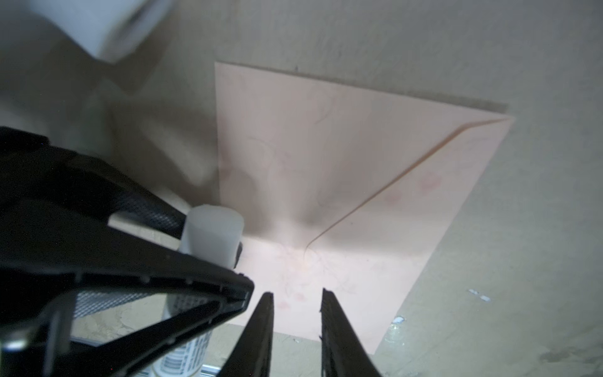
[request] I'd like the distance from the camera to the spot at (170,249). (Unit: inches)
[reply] About 2.9 inches
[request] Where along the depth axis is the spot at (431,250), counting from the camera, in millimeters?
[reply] About 110 millimeters
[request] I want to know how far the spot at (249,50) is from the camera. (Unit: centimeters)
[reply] About 7.9 centimeters
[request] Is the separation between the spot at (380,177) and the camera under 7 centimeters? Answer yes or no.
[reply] No
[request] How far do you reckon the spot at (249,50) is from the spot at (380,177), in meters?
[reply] About 0.071 meters
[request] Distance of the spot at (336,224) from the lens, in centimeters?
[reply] About 10.8 centimeters
